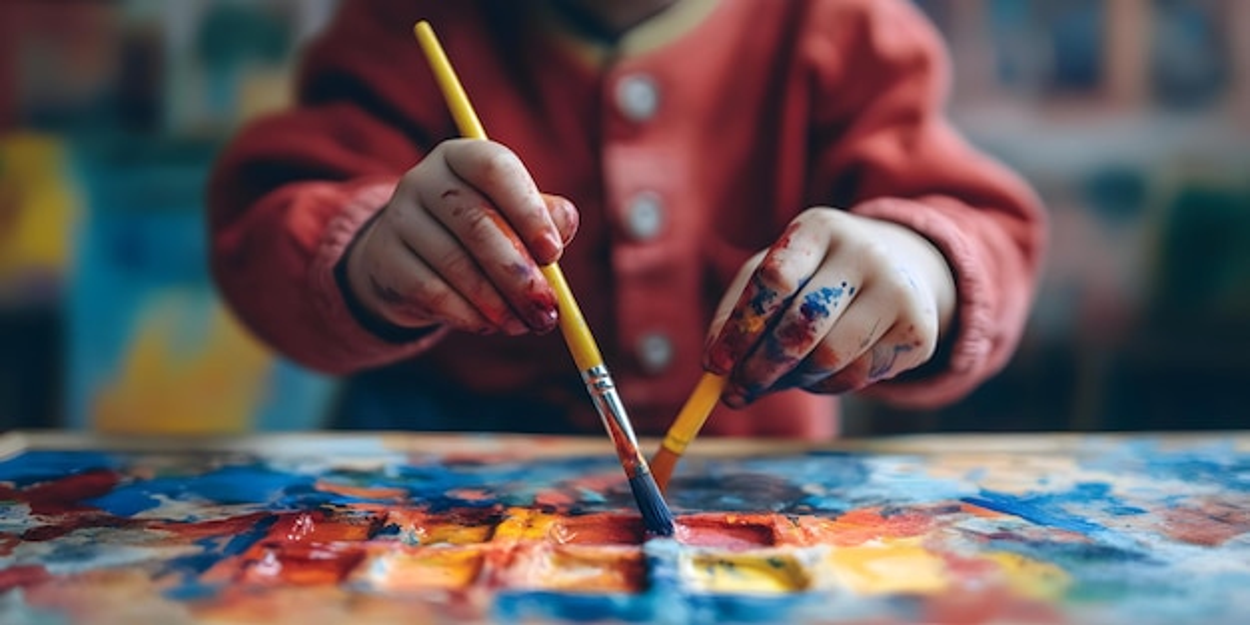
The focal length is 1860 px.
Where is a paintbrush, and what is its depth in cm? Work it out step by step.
Position in the image: (566, 320)
Edge pixels: (422, 20), (669, 532)
Size in pixels = √((669 - 422)² + (532 - 20)²) = 568 px
Physical size ≈ 16.9 cm
Distance = focal length × physical size / size in pixels = 1860 × 16.9 / 568 = 55.3 cm
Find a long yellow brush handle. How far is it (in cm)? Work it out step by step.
Position in the image: (478, 130)
Edge pixels: (418, 22), (598, 366)
Size in pixels = √((598 - 418)² + (366 - 22)²) = 388 px
Physical size ≈ 11.6 cm
Distance = focal length × physical size / size in pixels = 1860 × 11.6 / 388 = 55.6 cm
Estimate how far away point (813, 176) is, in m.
0.735
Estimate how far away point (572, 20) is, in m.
0.725
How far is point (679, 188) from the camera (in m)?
0.717
